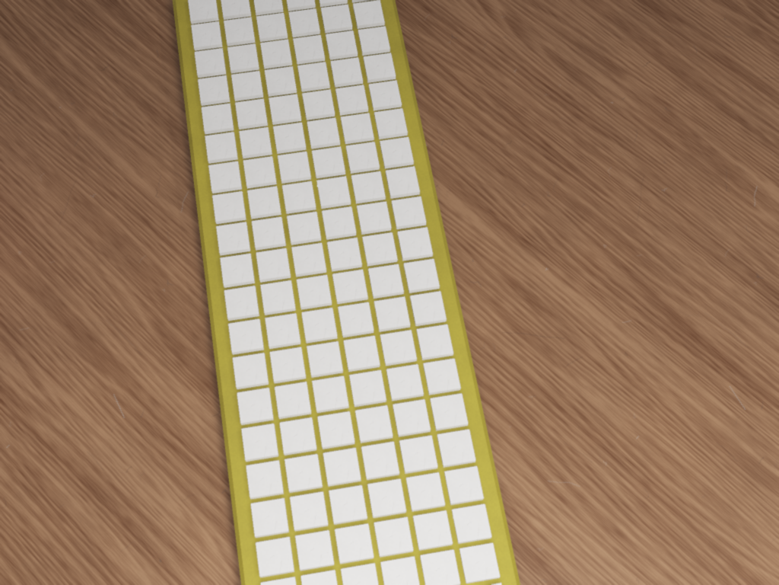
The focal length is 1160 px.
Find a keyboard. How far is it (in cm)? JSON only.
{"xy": [334, 303], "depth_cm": 60.4}
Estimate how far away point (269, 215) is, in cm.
62.4
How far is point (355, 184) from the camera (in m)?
0.630
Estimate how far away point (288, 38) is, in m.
0.673
